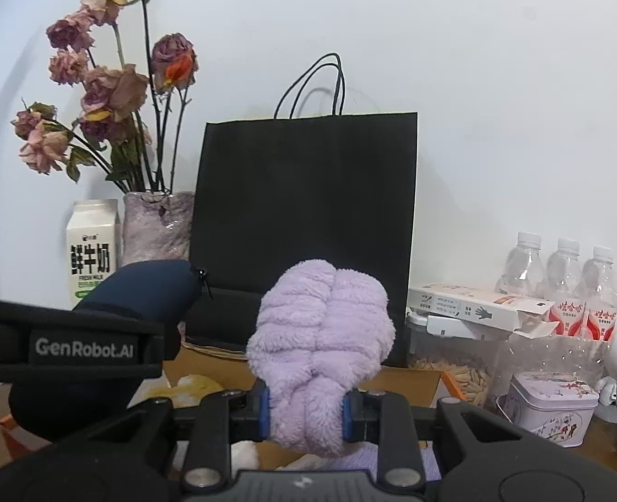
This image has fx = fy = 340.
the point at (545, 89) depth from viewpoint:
362 mm
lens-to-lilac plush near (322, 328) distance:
130 mm
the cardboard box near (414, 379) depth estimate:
317 mm
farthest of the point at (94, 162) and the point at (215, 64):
the point at (215, 64)
